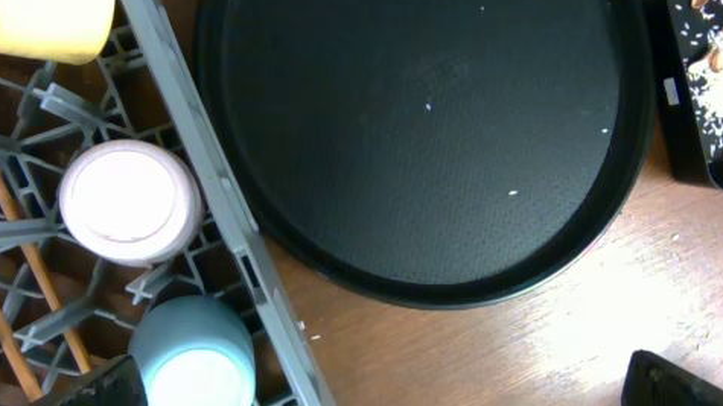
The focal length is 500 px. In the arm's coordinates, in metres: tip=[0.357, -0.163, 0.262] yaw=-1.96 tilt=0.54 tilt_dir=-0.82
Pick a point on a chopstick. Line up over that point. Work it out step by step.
Chopstick: pixel (9, 206)
Going straight down, the gripper lands at: (293, 263)
Error right in the picture ≈ -0.171 m
Error up in the picture ≈ 0.038 m
Picture right, in the arm's axes = (cos(yaw), sin(yaw)) = (cos(-1.96), sin(-1.96)) = (-0.379, -0.925)
Picture up, in the arm's axes = (-sin(yaw), cos(yaw)) = (0.925, -0.379)
Move = error right × picture right + error up × picture up = -0.171 × (-0.379, -0.925) + 0.038 × (0.925, -0.379) = (0.100, 0.144) m
Goal = tip + move = (0.357, -0.163) + (0.100, 0.144) = (0.457, -0.019) m
Distance to move = √(0.100² + 0.144²) = 0.175 m
Lined up before the move (within 0.02 m)? 0.175 ≥ 0.02, so no
